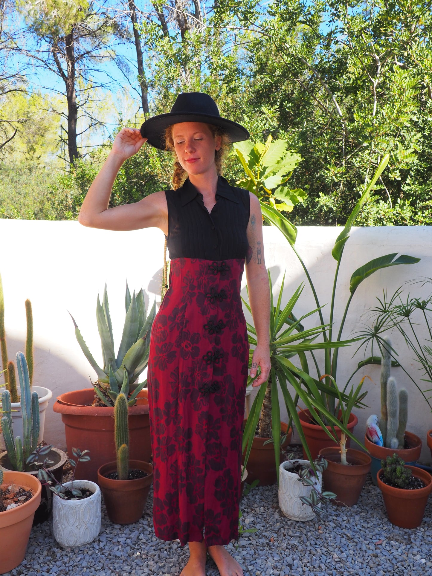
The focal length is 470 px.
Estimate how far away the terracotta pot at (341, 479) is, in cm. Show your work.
Endpoints: (347, 448), (347, 506)
Physical size ≈ 31.0 cm
Size in the image = 506 − 448 = 58 px
Distance from the camera = focal length × physical size ÷ size in the image = 470 × 31.0 ÷ 58 = 251.2 cm
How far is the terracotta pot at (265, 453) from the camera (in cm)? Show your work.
Endpoints: (281, 421), (264, 485)
Physical size ≈ 38.2 cm
Size in the image = √((281 − 264)² + (485 − 421)²) = 66 px
Distance from the camera = focal length × physical size ÷ size in the image = 470 × 38.2 ÷ 66 = 272.0 cm
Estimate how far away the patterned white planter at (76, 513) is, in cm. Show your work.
Endpoints: (76, 480), (76, 546)
Physical size ≈ 30.5 cm
Size in the image = 546 − 480 = 66 px
Distance from the camera = focal length × physical size ÷ size in the image = 470 × 30.5 ÷ 66 = 217.2 cm
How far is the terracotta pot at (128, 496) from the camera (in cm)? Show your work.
Endpoints: (129, 460), (129, 523)
Physical size ≈ 31.3 cm
Size in the image = 523 − 460 = 63 px
Distance from the camera = focal length × physical size ÷ size in the image = 470 × 31.3 ÷ 63 = 233.5 cm
